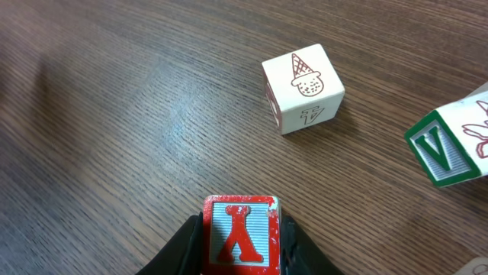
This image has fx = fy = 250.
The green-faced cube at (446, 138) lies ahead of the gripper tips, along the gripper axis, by 1.9 centimetres.
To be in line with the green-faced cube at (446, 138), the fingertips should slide 8.3 centimetres right.
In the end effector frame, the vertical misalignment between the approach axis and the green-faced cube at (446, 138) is 2.9 centimetres up.
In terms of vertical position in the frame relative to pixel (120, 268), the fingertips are further up.
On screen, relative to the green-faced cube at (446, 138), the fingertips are lower.
